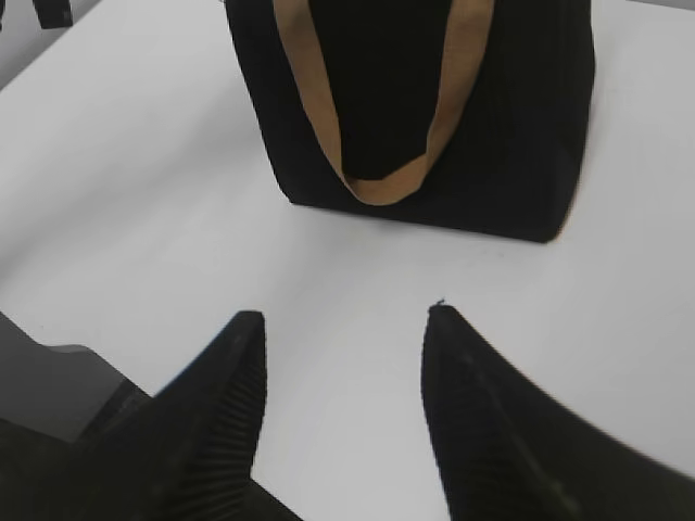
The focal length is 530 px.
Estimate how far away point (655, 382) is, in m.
0.34
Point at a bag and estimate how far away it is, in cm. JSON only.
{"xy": [438, 113], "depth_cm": 34.8}
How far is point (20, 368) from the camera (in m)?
0.74
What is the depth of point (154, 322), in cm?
47.5
